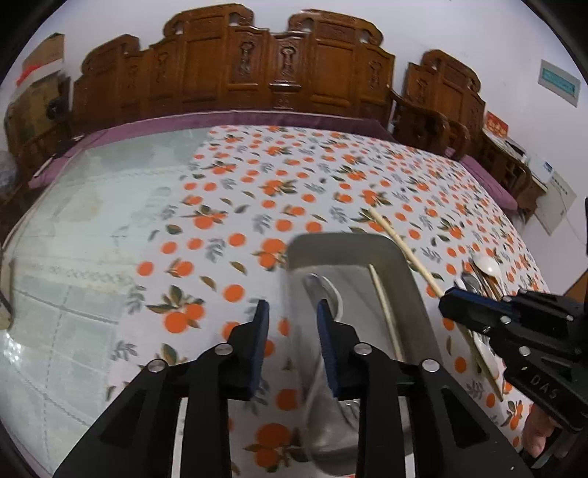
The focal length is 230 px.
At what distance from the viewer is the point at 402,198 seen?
38.3 centimetres

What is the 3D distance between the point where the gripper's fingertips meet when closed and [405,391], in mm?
81

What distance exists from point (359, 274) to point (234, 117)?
0.971 meters

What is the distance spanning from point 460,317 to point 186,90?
1386mm

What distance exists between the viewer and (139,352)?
0.549 feet

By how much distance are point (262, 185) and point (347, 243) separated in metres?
0.188

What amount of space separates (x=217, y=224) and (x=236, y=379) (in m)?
0.248

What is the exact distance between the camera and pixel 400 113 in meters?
0.896

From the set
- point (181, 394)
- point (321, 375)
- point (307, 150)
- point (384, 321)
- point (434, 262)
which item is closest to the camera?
point (181, 394)

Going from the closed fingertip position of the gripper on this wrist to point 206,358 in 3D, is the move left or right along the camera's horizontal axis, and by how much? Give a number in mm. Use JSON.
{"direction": "left", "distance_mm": 31}

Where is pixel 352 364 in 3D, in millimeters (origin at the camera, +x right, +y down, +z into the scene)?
(22, 43, 75)

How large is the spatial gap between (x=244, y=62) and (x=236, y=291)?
3.970ft

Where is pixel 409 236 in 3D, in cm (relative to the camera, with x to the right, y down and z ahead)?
(17.8, -2.0, 31.4)

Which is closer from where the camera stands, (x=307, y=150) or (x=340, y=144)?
(x=307, y=150)

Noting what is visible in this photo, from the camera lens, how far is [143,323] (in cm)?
18.7

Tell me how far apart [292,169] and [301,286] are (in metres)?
0.245

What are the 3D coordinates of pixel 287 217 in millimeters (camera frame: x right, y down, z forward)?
(-8, -44, 308)

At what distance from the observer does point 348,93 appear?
0.980 meters

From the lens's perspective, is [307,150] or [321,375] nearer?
[321,375]

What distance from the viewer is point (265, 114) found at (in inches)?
37.29

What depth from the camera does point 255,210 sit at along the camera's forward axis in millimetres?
313

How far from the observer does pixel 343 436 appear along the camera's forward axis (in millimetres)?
142

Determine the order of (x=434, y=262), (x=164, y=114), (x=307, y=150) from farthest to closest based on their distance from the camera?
(x=164, y=114) → (x=307, y=150) → (x=434, y=262)

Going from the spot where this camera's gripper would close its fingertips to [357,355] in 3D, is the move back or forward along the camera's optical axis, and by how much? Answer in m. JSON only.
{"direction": "back", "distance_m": 0.056}

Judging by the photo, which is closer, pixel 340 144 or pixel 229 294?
pixel 229 294

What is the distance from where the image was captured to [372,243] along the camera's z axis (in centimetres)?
23.2

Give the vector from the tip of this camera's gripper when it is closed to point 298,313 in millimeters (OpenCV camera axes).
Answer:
(5, 28, 87)
